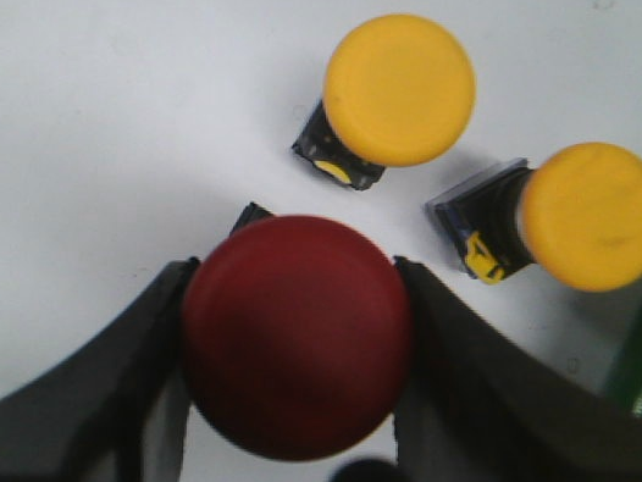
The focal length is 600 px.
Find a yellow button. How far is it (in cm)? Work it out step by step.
Location: (399, 77)
Endpoints: (324, 90), (474, 90)
Size in pixels = 474 − 324 = 150 px
True size ≈ 3.8 cm
Depth = focal length × true size / size in pixels = 600 × 3.8 / 150 = 15.2 cm
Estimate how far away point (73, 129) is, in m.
0.213
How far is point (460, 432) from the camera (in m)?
0.085
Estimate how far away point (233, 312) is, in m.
0.101
